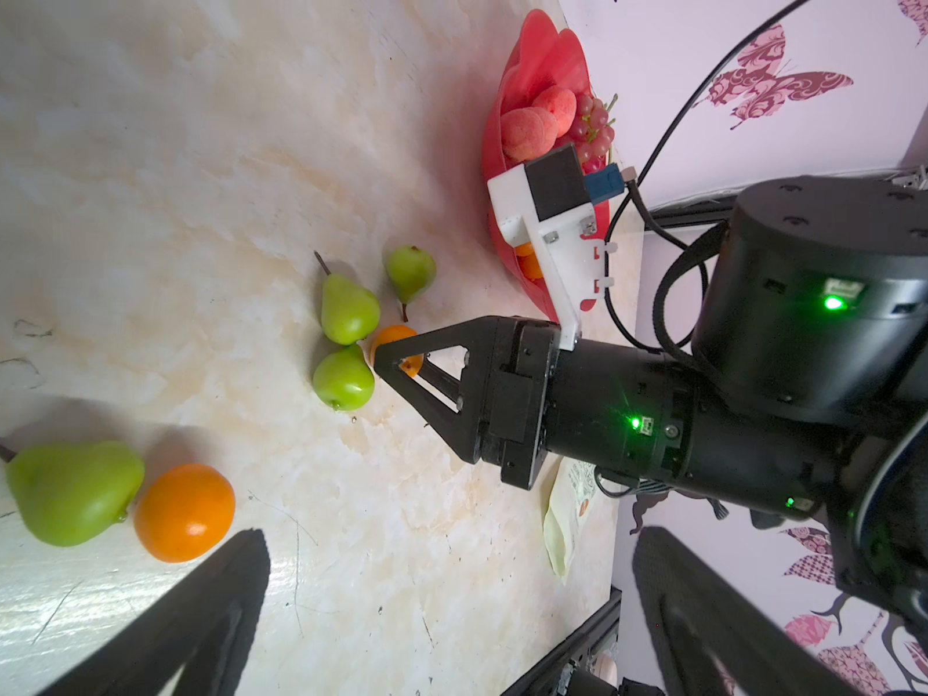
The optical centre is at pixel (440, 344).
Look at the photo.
Tell me the x, y, z offset in millimetres from the gripper's fingertips to the pear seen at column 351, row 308, along camera axes x right, y down, z forward. -> -49, -62, 106
